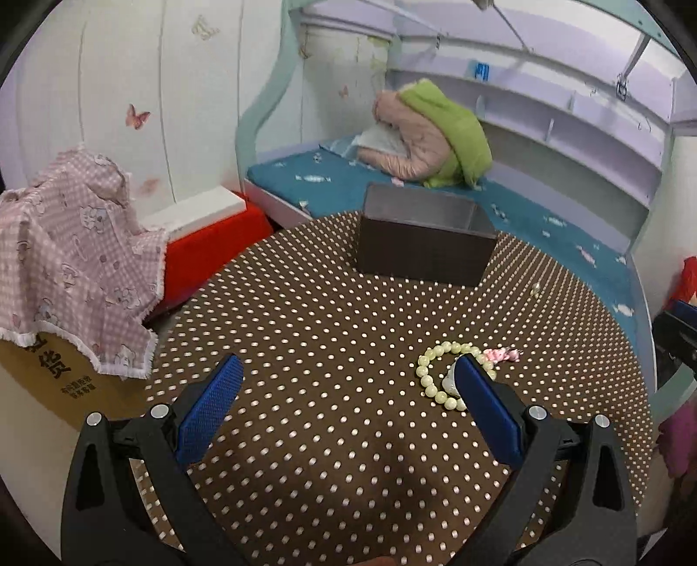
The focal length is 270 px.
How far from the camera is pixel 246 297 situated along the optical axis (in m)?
0.251

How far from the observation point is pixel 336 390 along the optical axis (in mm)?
186

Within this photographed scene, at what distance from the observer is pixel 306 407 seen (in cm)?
17.4

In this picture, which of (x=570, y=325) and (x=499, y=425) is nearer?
(x=499, y=425)

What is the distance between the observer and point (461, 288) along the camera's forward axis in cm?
27.9

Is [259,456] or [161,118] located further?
[161,118]

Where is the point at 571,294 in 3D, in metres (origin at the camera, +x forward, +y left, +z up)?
(0.280, -0.314, -0.020)

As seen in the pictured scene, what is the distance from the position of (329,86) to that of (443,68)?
0.767 m

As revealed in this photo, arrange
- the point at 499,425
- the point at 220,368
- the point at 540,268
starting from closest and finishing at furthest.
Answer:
the point at 499,425, the point at 220,368, the point at 540,268

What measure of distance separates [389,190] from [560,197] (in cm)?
150.7

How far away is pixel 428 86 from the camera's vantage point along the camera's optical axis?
1.077 metres

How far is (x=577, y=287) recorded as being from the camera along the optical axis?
292mm

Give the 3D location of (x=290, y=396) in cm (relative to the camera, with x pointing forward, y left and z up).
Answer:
(17.9, 4.2, -8.5)

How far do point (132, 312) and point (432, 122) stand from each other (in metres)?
1.507

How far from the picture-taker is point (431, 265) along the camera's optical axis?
0.271m

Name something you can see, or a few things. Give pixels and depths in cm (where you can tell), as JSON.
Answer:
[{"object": "red stool", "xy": [209, 244], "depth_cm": 102.4}, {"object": "small pink trinket", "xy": [503, 354], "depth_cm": 20.7}, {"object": "round brown dotted table", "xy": [327, 331], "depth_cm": 22.8}, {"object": "pale green bead bracelet", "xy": [436, 370]}, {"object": "dark open box", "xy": [425, 252], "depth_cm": 26.1}, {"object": "pink checked cloth", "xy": [65, 261]}]

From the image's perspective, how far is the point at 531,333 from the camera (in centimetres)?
23.4

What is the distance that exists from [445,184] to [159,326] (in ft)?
5.133
